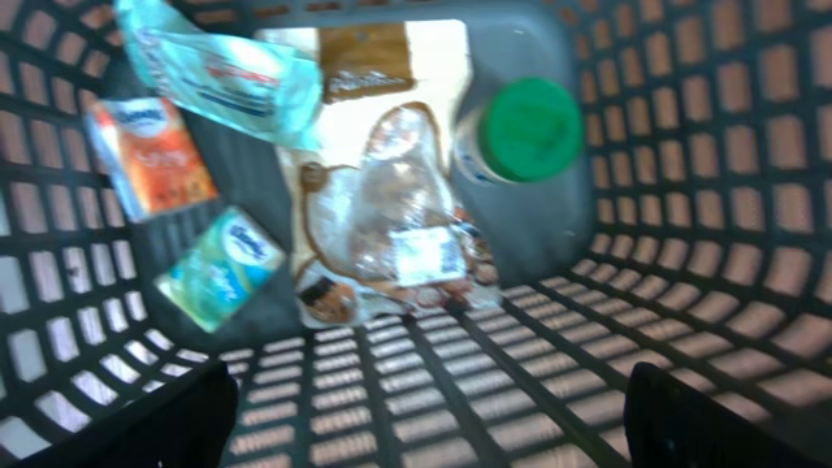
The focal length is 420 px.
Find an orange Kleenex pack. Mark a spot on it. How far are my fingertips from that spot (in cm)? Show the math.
Where the fingertips would meet: pixel (413, 384), depth: about 9.5 cm
Orange Kleenex pack: pixel (137, 130), depth: about 27.5 cm
Ahead = object depth - fingertip depth = 27.5 - 9.5 = 18.0 cm
Right of the fingertips: about -18.3 cm
Down from the fingertips: about -10.2 cm
Straight-line distance = sqrt(ahead^2 + right^2 + down^2) = sqrt(18.0^2 + (-18.3)^2 + (-10.2)^2) = 27.6 cm
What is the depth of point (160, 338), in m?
0.287
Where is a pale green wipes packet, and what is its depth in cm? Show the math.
Pixel: (241, 79)
Opposite edges: (202, 114), (230, 36)
Apparent size = sqrt((230 - 202)^2 + (114 - 36)^2) = 83 px
Physical size: about 5.5 cm
Depth = focal length * physical size / apparent size = 420 * 5.5 / 83 = 27.8 cm
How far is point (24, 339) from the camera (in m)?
0.192
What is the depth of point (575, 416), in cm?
17.5
